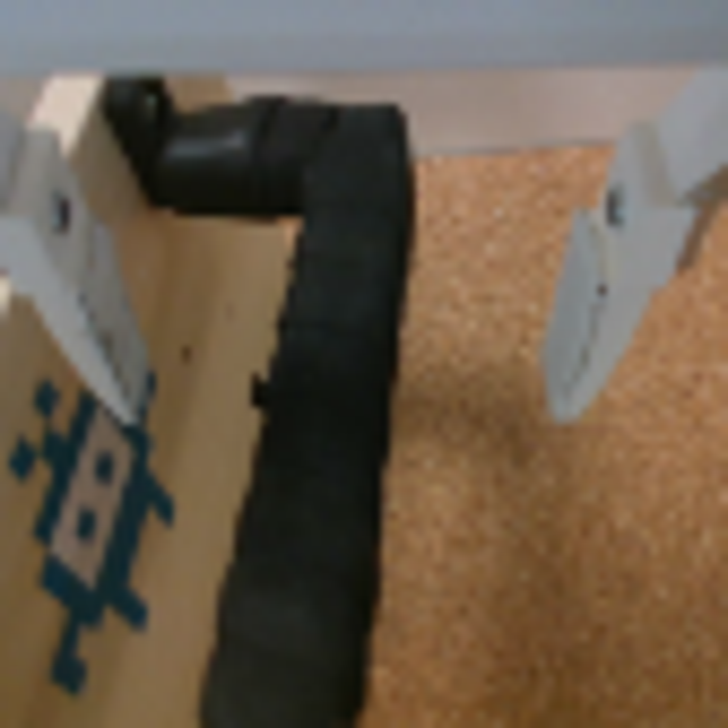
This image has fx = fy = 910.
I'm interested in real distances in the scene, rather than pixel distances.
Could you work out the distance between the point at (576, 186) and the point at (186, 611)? 26.2cm
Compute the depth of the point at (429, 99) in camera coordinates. 45.1cm
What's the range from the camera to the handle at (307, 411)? 19.1cm
